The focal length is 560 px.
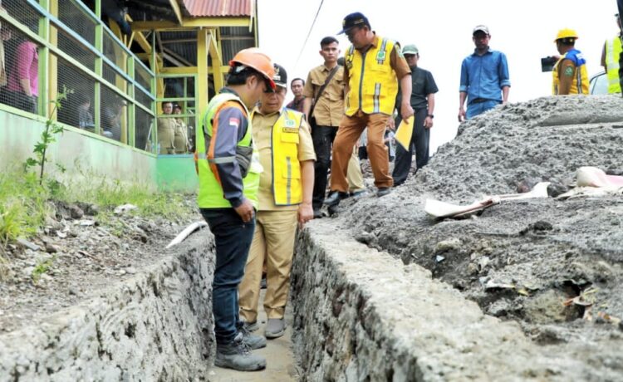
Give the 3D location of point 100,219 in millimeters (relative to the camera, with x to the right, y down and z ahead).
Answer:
(-1580, 215, 4180)

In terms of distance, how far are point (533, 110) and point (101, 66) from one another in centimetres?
531

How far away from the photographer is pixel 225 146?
2.99 metres

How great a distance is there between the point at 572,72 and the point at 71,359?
6.63 metres

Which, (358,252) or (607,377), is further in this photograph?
(358,252)

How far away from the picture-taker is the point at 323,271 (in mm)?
3385

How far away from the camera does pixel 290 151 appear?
4160 mm

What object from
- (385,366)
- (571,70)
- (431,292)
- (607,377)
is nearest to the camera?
(607,377)

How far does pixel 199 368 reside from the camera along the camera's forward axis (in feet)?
11.5

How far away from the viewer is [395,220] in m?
4.07

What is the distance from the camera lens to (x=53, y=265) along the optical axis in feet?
9.56

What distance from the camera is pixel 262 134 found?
4.18 metres

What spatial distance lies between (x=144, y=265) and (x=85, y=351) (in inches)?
51.3

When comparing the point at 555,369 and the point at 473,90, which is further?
the point at 473,90

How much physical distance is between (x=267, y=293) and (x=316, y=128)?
7.57 ft

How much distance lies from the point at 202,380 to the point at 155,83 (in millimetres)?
8268

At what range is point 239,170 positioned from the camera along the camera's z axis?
3.11 metres

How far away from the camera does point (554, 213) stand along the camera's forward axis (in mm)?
3156

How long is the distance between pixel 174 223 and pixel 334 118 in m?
2.00

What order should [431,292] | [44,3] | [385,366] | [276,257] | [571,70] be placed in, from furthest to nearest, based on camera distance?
[571,70], [44,3], [276,257], [431,292], [385,366]

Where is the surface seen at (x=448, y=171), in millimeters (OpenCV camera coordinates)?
(1375, -195, 5570)

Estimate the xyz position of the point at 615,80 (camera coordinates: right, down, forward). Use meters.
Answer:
(3.49, -1.27, 6.41)

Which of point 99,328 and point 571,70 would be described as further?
point 571,70
